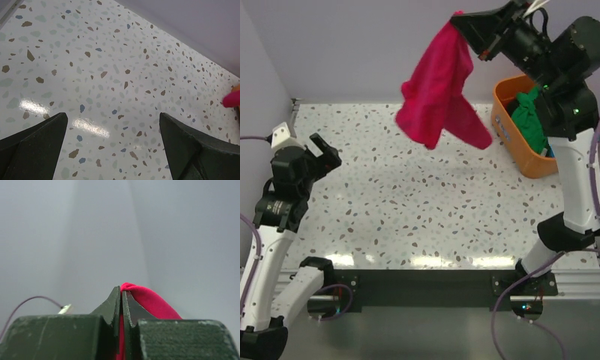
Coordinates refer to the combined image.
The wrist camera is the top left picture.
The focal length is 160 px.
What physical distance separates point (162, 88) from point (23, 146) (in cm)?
49.0

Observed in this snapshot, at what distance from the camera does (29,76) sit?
1.247ft

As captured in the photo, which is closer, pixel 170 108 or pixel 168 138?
pixel 168 138

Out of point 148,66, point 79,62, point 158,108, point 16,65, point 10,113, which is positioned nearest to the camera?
point 10,113

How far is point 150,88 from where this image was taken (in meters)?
0.511

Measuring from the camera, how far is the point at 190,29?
0.608 meters

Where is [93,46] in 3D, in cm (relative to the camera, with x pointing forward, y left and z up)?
(47.4, 7.7, 12.9)

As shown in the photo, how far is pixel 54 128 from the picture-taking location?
0.120 meters

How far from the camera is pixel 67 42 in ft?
1.458

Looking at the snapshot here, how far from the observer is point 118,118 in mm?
439

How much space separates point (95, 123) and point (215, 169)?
36.7 centimetres

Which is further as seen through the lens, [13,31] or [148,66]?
[148,66]

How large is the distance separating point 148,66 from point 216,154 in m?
0.486

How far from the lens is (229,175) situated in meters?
0.057

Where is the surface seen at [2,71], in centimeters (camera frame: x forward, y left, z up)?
(36.1, 26.9, 4.3)

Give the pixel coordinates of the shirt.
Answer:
(237, 99)

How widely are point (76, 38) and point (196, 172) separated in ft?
1.496

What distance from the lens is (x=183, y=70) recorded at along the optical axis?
59.5 centimetres
